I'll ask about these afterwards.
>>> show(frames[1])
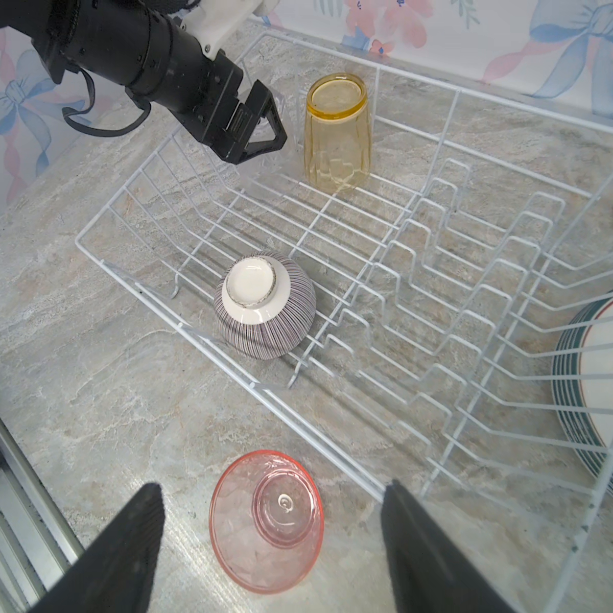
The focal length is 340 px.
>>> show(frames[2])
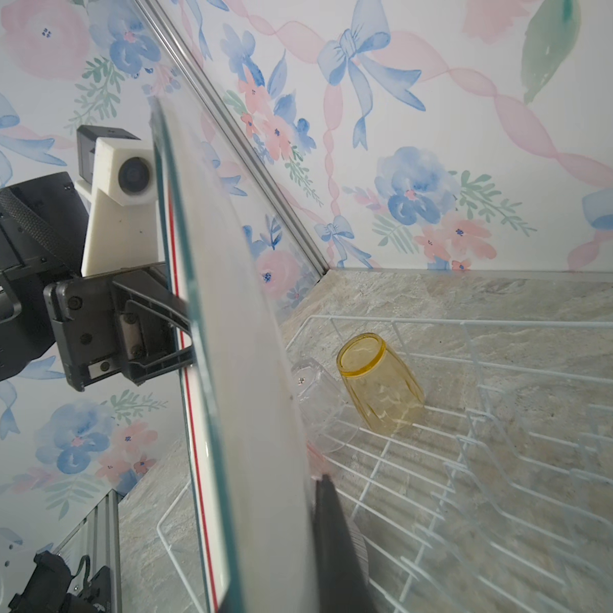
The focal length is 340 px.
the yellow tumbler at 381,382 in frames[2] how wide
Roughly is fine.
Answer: 0.07 metres
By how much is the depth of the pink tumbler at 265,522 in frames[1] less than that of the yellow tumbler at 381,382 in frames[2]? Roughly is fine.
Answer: 0.06 metres
